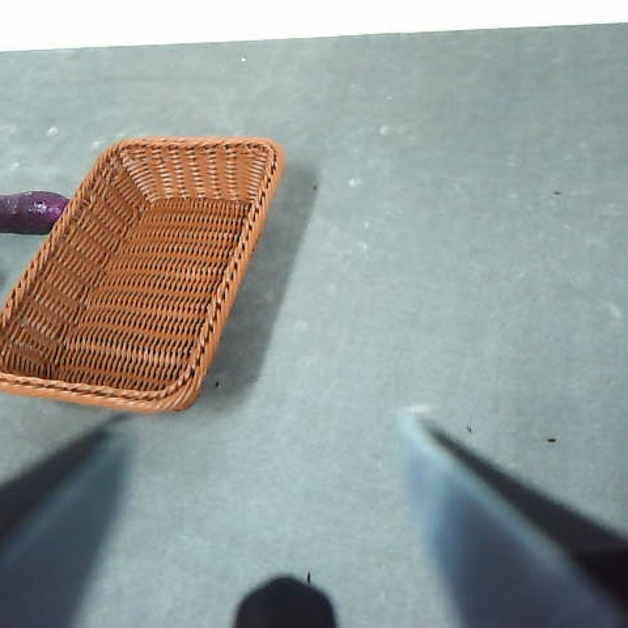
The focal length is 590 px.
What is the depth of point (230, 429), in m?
0.440
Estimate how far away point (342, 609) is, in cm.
35.8
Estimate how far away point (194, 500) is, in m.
0.413
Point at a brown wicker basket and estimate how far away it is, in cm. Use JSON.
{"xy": [113, 319], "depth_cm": 51.7}
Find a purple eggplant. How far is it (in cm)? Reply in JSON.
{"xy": [28, 212], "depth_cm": 58.5}
